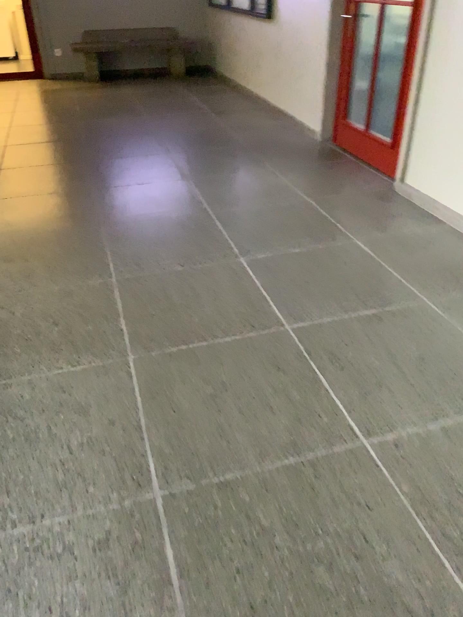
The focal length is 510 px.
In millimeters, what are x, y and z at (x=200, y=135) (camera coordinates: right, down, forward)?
(-291, -1600, 4918)

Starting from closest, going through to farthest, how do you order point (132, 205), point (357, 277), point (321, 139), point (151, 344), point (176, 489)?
point (176, 489) → point (151, 344) → point (357, 277) → point (132, 205) → point (321, 139)

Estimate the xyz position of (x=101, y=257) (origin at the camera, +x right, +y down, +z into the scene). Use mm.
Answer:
(-709, -241, 2814)

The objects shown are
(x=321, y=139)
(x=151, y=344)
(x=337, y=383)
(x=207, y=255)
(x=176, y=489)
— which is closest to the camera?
(x=176, y=489)

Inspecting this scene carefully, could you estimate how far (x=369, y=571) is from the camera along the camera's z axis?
1324 mm

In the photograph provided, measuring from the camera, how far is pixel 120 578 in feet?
4.33

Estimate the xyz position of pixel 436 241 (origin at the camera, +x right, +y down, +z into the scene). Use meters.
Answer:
(1.18, -0.35, 2.94)

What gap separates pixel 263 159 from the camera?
13.9 ft

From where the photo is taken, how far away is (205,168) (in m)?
4.07

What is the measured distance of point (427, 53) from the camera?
311 centimetres

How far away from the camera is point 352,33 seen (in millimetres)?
3998

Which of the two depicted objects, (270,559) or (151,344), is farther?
(151,344)

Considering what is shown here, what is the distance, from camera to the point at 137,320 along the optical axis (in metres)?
2.30

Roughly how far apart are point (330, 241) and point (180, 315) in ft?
3.60

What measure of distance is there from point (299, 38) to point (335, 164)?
1.59 metres

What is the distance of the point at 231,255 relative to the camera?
2.81 metres

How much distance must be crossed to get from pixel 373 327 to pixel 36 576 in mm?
1557

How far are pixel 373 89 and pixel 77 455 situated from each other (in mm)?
3327

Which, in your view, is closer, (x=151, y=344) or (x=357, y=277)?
(x=151, y=344)

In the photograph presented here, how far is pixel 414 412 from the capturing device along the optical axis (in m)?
1.80

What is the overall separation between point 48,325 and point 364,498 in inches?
59.2

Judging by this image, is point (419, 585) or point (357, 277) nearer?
point (419, 585)

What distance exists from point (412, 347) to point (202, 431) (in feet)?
3.12
